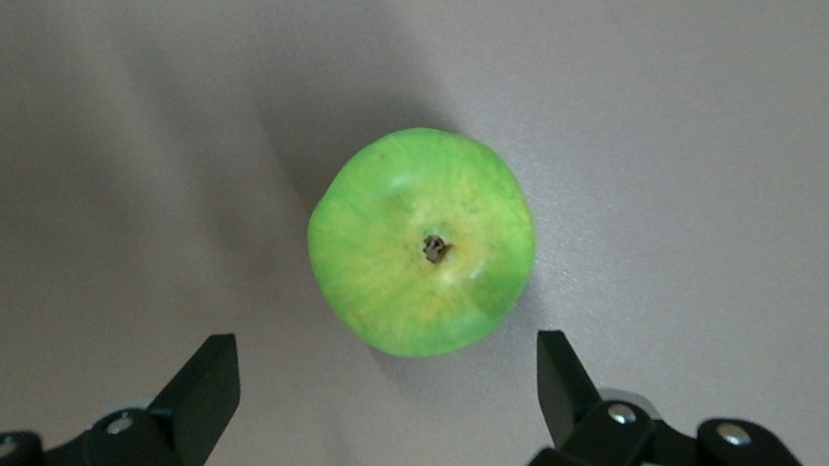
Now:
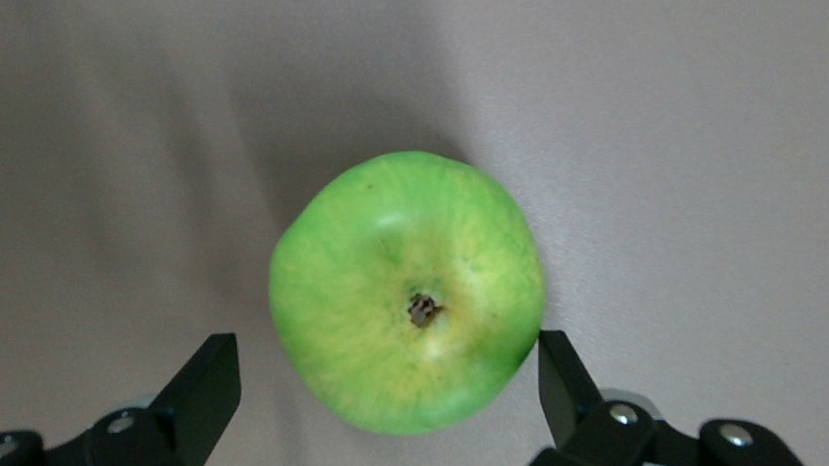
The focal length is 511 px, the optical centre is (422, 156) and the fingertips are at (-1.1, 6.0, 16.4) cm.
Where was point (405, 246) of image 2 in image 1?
[415, 198]
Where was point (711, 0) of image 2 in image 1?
out of view
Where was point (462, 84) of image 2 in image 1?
[427, 67]
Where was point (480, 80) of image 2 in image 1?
[442, 61]
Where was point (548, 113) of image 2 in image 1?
[503, 83]
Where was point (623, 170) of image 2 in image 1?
[573, 124]
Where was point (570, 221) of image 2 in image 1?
[533, 173]
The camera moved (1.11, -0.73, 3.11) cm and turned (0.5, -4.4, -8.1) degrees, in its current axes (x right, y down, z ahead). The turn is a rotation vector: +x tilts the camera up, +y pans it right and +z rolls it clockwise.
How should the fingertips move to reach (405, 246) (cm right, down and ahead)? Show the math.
In image 1: (415, 198)
Lens distortion: small
Corrected for the turn = (415, 198) rotated by (-0.5, 4.4, 8.1) degrees = (448, 204)
Parallax in x = 448 - 405 = 43 px
Pixels from centre = 448 - 422 = 26 px
Depth = (focal length × move right - pixels from centre × move ahead) / parallax = (511 × 1.11 - 26 × 3.11) / 43 = (567.21 - 80.86) / 43 = 486.35 / 43 = 11.3 cm
Right of the camera = (x - centre x) × depth / focal length = (405 - 422) × 11.3 / 511 = -0.4 cm
Down from the camera = (y - centre y) × depth / focal length = (246 - 156) × 11.3 / 511 = 2.0 cm
From the fingertips = (right, down, depth) - fingertips = (-0.4, 2.0, 11.3) - (-1.1, 6.0, 16.4) = (0.7, -4.0, -5.1) cm
Between the fingers? no
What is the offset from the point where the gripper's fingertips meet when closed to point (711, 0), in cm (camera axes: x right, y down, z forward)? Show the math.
In image 1: out of view, so can't triangulate
Estimated depth ≈ 18.4 cm
Right of the camera = (x - centre x) × depth / focal length = (711 - 422) × 18.4 / 511 = 10.4 cm
Down from the camera = (y - centre y) × depth / focal length = (0 - 156) × 18.4 / 511 = -5.6 cm
From the fingertips = (right, down, depth) - fingertips = (10.4, -5.6, 18.4) - (-1.1, 6.0, 16.4) = (11.5, -11.6, 2.0) cm
Between the fingers? no
